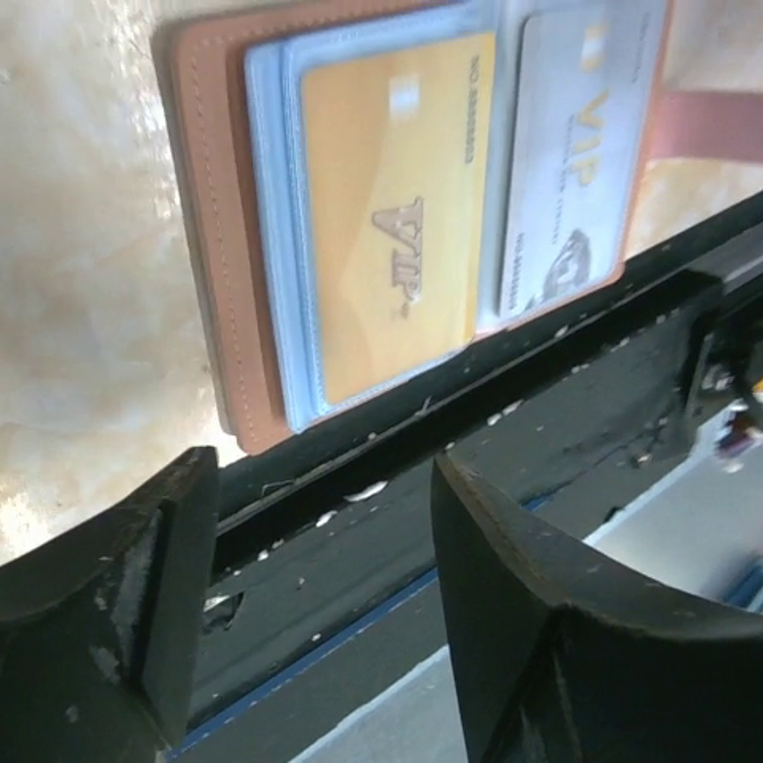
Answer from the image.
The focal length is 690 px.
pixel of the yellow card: [395, 207]
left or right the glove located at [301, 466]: No glove in this image.
